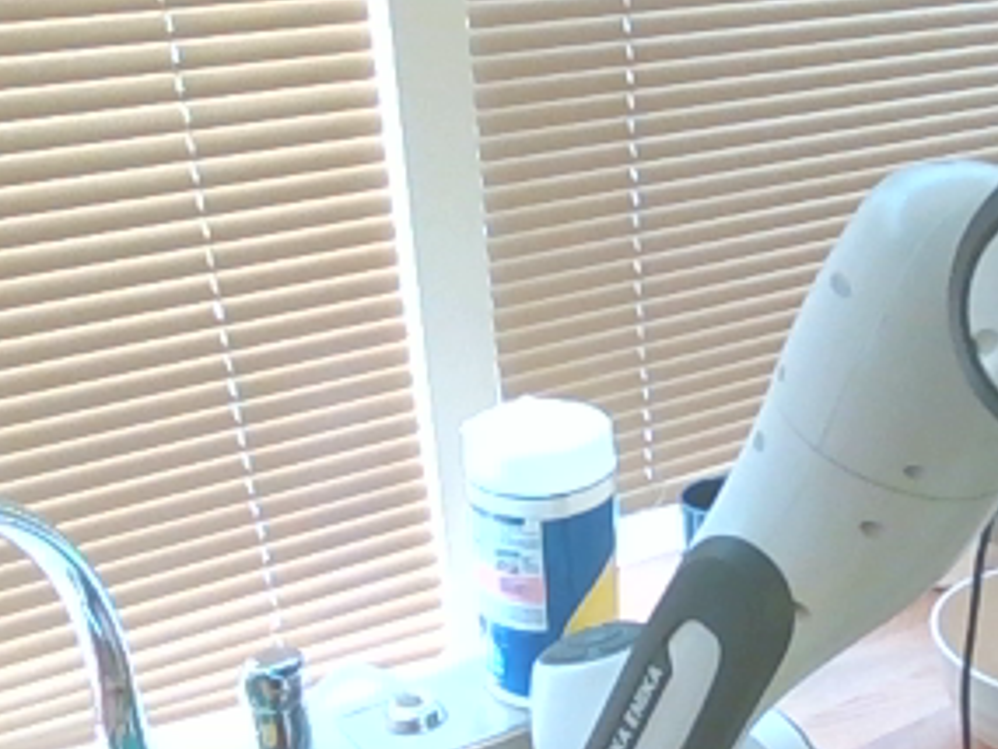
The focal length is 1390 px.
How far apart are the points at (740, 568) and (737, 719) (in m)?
0.066
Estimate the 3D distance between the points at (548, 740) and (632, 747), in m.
0.158
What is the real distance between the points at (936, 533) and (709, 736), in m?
0.129
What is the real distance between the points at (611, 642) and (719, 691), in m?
0.186
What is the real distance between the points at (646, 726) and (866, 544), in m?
0.130
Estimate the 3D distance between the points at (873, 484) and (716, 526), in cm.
7.3
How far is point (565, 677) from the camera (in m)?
0.760
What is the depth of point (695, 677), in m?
0.596
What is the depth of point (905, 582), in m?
0.587
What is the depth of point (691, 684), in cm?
59.8
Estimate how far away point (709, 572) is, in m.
0.585
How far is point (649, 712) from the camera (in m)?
0.614
